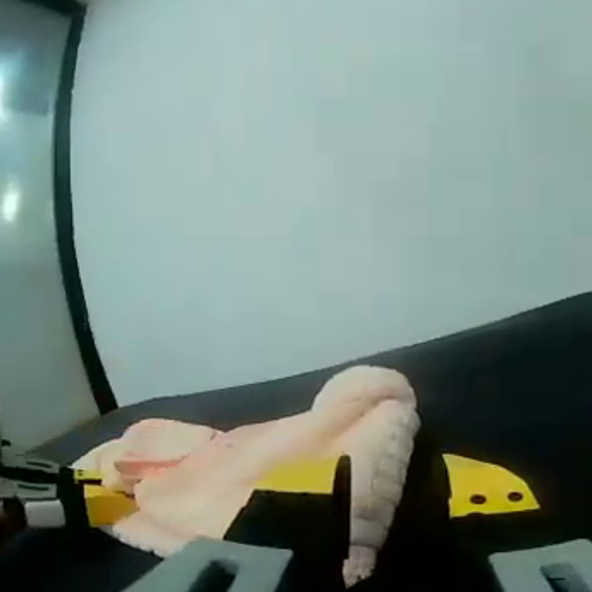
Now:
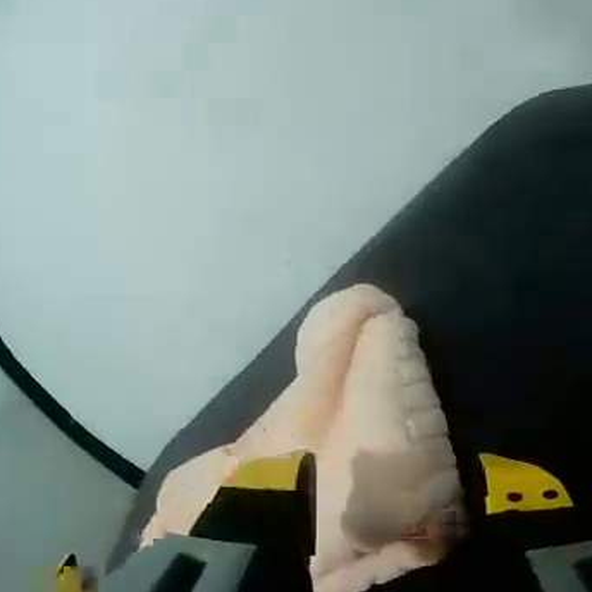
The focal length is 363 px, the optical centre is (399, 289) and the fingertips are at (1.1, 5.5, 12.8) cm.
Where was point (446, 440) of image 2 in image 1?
[393, 509]
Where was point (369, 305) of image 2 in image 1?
[394, 389]
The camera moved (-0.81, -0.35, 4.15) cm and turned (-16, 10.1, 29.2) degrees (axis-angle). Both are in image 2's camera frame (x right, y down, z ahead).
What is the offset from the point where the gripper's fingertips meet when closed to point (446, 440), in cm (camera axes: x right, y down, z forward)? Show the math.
In image 1: (393, 509)
Lens distortion: too large to triangulate
Depth by eye ≈ 13.0 cm
Right of the camera ≈ 1.8 cm
Down from the camera ≈ 5.8 cm
Offset = (right, down, depth) - fingertips = (1.8, 5.8, 13.0) - (1.1, 5.5, 12.8) = (0.7, 0.3, 0.2) cm
Between the fingers? yes
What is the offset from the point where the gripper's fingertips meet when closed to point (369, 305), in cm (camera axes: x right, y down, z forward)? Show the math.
In image 1: (394, 389)
Lens distortion: too large to triangulate
Depth by eye ≈ 20.5 cm
Right of the camera = (x - centre x) × depth / focal length = (369 - 399) × 20.5 / 363 = -1.7 cm
Down from the camera = (y - centre y) × depth / focal length = (305 - 289) × 20.5 / 363 = 0.9 cm
Offset = (right, down, depth) - fingertips = (-1.7, 0.9, 20.5) - (1.1, 5.5, 12.8) = (-2.8, -4.6, 7.7) cm
Between the fingers? no
